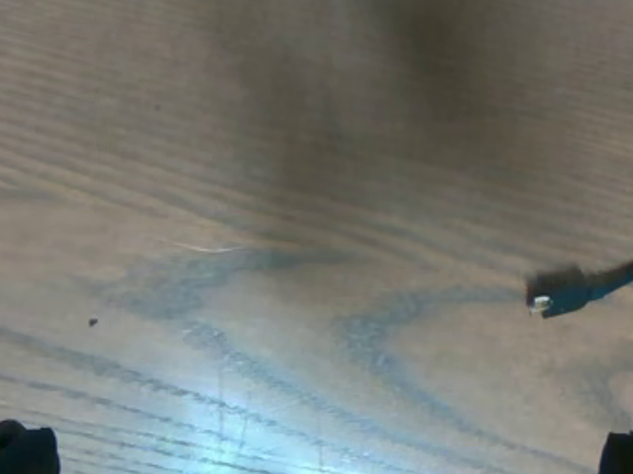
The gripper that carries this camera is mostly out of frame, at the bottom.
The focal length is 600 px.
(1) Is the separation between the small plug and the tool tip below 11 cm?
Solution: no
